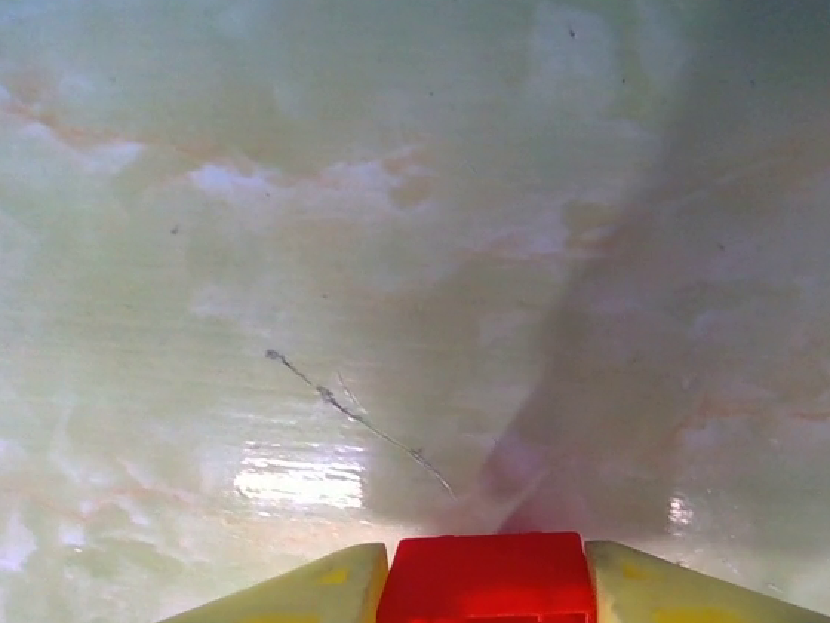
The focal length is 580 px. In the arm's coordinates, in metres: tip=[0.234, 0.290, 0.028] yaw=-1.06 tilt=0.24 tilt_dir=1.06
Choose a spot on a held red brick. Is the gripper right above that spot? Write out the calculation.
Held red brick: at (486, 620)
Spot straight below the gripper: (486, 572)
Error right in the image ≈ 0.002 m
Error up in the image ≈ -0.003 m
Image right, in the arm's axes = (cos(yaw), sin(yaw)) = (cos(-1.06), sin(-1.06)) = (0.489, -0.872)
Image up, in the arm's axes = (-sin(yaw), cos(yaw)) = (0.872, 0.489)
Move = error right · image right + error up · image up = 0.002 · (0.489, -0.872) + (-0.003) · (0.872, 0.489) = (-0.002, -0.003) m
Target = tip + move = (0.234, 0.290) + (-0.002, -0.003) = (0.232, 0.287) m
Distance to move = √((-0.002)² + (-0.003)²) = 0.004 m
Lined up (within 0.02 m)? 0.004 < 0.02, so yes
